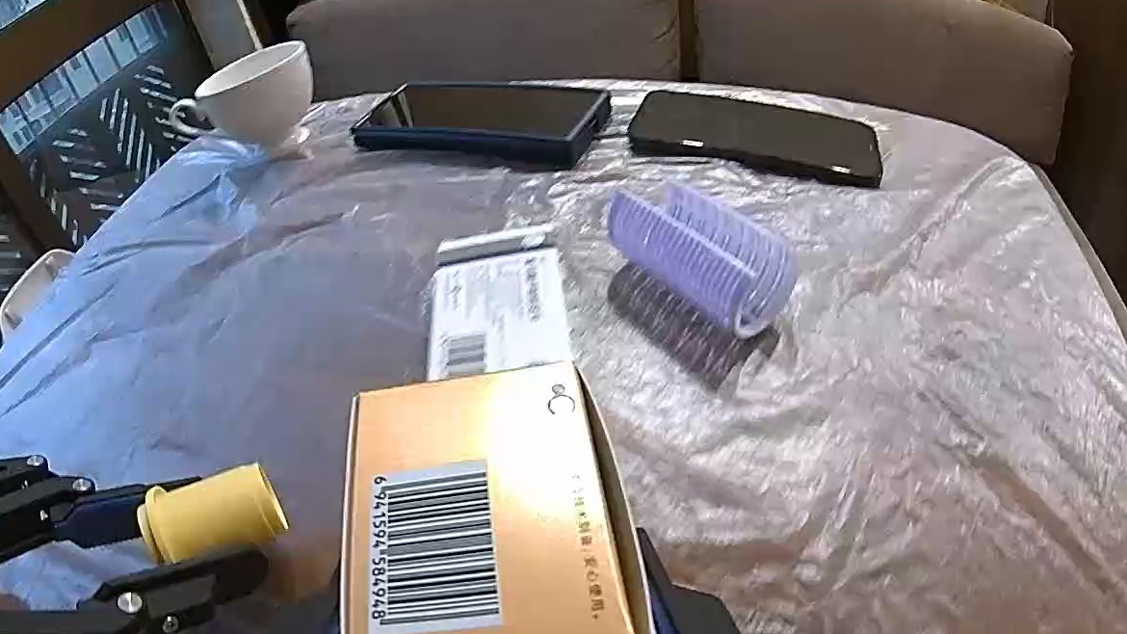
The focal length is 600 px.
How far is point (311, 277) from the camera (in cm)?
28.1
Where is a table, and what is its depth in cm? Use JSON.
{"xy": [963, 450], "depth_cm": 16.2}
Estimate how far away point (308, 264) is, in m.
0.289
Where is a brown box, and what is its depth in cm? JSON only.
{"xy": [482, 518], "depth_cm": 9.5}
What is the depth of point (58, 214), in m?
1.041
